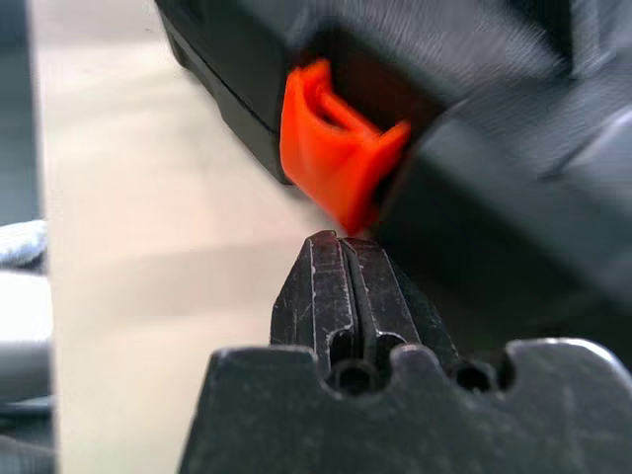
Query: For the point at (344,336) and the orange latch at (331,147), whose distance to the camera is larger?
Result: orange latch at (331,147)
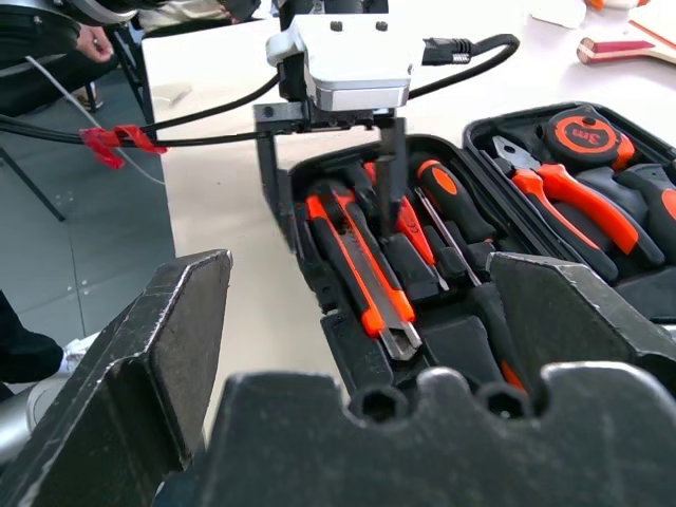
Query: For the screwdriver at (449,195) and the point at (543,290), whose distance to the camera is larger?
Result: screwdriver at (449,195)
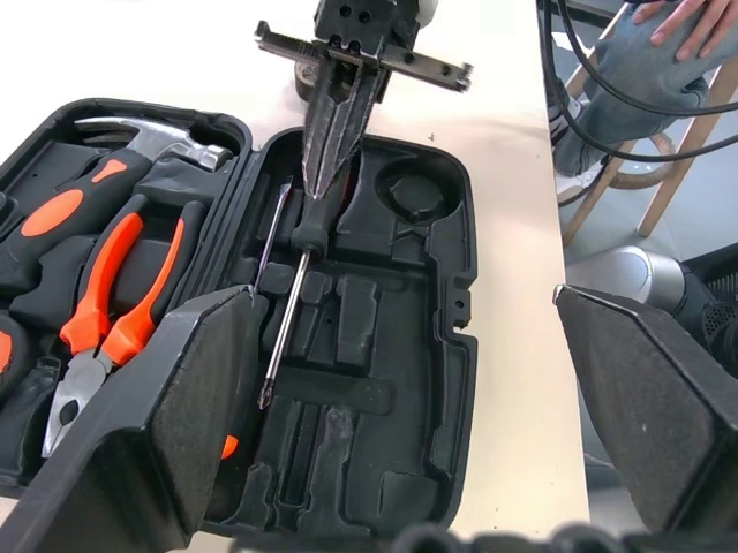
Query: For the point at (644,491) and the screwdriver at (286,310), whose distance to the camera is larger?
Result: screwdriver at (286,310)
